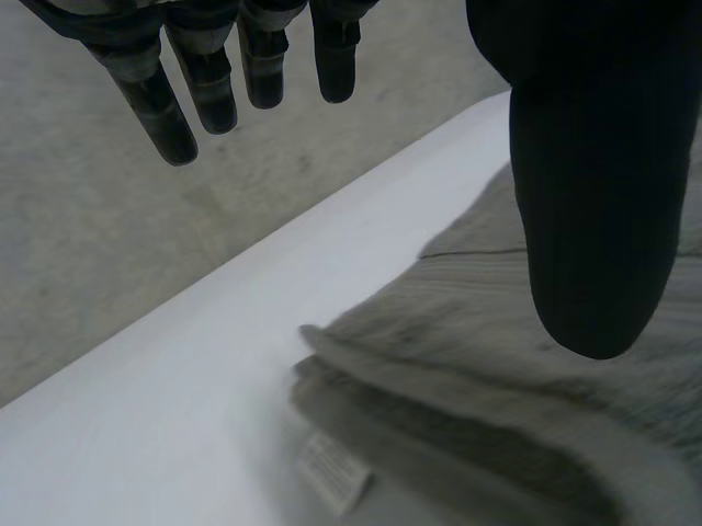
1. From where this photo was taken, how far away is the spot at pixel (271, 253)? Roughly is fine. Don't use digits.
Fifty-nine centimetres
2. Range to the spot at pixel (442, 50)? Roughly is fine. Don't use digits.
Eighty-four centimetres
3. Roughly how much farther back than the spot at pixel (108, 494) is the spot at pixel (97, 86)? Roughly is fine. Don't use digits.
Twenty-eight centimetres
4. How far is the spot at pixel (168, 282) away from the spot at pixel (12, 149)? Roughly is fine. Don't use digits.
Twenty-five centimetres
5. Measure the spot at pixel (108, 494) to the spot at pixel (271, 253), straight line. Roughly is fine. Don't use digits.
Thirty-six centimetres
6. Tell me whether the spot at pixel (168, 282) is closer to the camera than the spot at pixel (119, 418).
No
